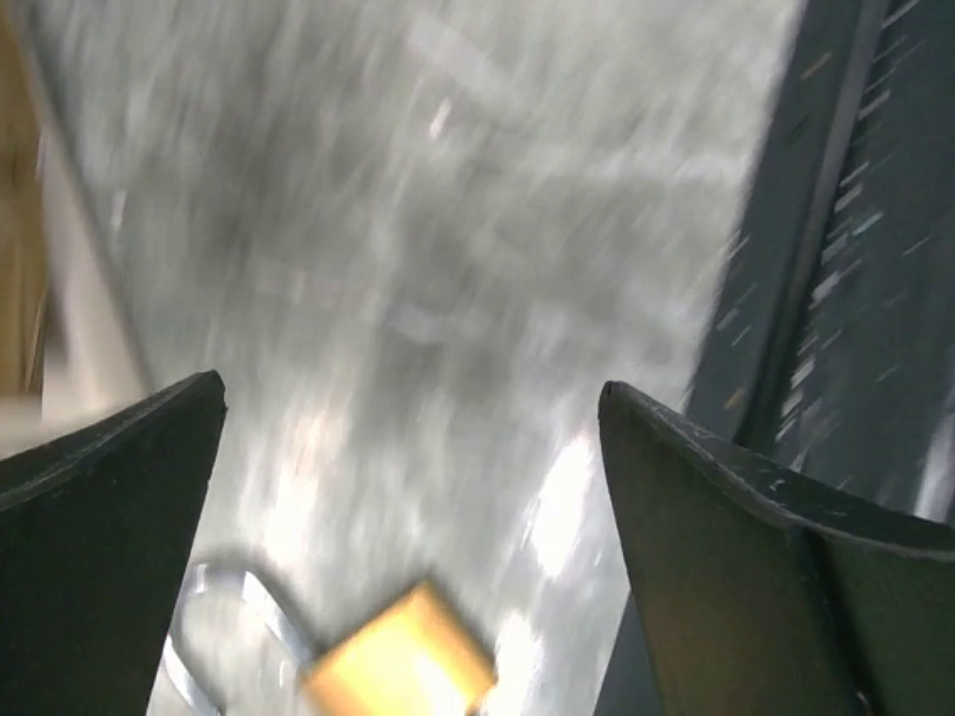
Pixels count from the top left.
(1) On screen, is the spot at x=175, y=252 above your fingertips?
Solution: yes
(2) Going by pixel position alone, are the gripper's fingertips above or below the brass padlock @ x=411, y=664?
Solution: above
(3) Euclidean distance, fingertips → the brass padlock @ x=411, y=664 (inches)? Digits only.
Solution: 6.4
